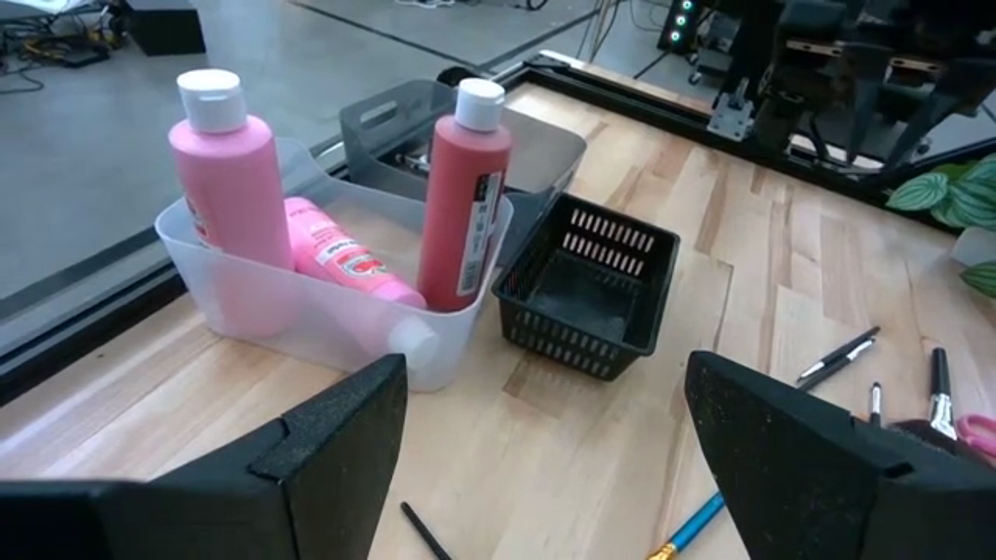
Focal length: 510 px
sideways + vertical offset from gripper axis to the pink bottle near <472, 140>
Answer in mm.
left by 29 millimeters; up by 34 millimeters
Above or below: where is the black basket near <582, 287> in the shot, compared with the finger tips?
above
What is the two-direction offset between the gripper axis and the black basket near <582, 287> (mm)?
right by 58 millimeters; down by 96 millimeters
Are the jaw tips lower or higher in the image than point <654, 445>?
higher
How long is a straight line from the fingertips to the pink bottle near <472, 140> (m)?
0.217 meters
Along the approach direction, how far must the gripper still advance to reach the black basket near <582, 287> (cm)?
31.5 centimeters
